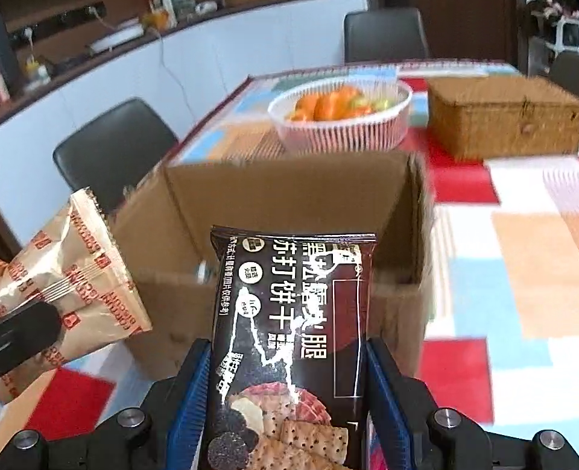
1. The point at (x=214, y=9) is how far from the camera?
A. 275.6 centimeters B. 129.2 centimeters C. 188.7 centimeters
C.
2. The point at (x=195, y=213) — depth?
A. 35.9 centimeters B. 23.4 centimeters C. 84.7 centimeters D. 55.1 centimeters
A.
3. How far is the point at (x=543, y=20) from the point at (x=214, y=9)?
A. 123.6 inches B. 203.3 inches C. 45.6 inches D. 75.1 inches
D.
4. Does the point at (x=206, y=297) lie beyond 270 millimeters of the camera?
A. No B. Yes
A.
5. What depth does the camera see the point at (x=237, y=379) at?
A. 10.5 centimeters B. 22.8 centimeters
A.
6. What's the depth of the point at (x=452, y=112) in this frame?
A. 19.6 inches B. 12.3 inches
A.
